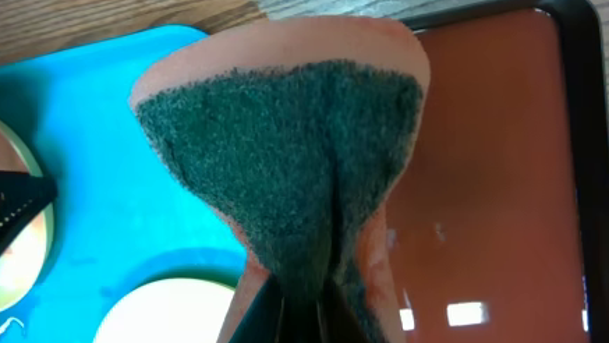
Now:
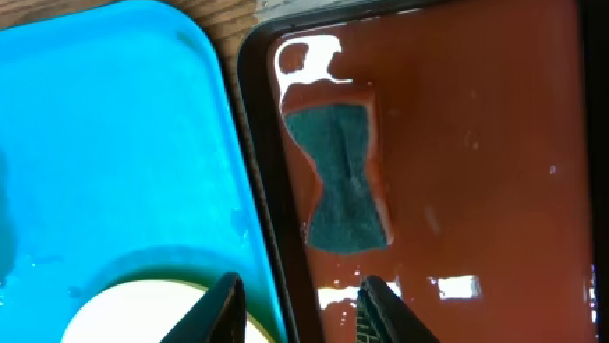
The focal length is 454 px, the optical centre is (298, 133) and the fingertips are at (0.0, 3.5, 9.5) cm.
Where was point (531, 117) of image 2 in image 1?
[521, 127]
